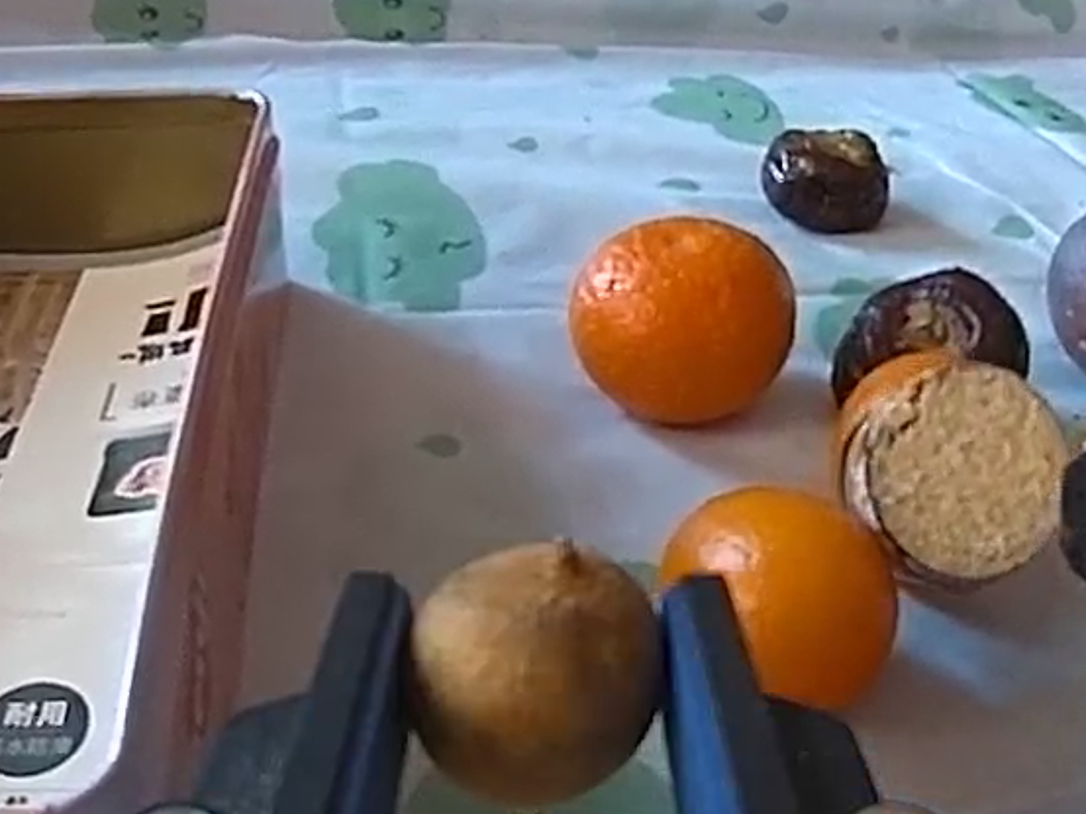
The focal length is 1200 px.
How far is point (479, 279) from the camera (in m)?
0.288
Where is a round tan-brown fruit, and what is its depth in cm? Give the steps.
Pixel: (540, 652)
Edges: (534, 544), (534, 807)
Size in pixels = 807 - 544 = 263 px
Actual size ≈ 2.5 cm
Depth = focal length × actual size / size in pixels = 1200 × 2.5 / 263 = 11.4 cm
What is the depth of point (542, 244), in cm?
30.5
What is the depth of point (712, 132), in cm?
38.0
